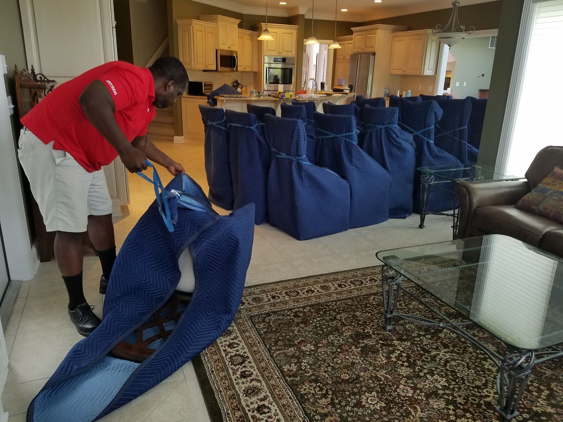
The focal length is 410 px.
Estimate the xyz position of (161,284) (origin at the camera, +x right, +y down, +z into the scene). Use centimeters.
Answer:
(-56, 34, 188)

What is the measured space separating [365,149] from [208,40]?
5234mm

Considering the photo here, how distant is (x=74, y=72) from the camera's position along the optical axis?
3105 millimetres

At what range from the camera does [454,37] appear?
4684 mm

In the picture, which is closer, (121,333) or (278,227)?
(121,333)

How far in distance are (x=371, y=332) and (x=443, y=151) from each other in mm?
2392

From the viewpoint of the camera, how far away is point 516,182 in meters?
2.86

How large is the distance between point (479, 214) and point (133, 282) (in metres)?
2.14

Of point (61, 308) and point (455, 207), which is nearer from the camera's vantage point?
point (61, 308)

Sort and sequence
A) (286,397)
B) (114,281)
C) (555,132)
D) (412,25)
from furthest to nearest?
(412,25), (555,132), (114,281), (286,397)

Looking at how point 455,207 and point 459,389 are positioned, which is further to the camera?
point 455,207

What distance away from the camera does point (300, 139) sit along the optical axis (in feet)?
10.1

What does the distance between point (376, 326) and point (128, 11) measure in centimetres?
761

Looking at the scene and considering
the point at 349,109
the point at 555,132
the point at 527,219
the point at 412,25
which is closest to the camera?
the point at 527,219

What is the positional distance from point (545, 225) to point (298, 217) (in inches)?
62.7

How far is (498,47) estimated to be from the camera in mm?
3115

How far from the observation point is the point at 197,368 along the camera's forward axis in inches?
68.6

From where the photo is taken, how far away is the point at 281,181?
10.8 feet

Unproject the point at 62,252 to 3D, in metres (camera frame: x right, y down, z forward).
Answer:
(-1.03, 0.20, 1.92)

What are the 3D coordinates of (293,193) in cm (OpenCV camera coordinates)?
(10, -14, 311)

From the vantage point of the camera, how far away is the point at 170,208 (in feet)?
5.90

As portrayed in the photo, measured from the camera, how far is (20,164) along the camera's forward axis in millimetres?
2525

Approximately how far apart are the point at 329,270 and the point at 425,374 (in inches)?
41.5
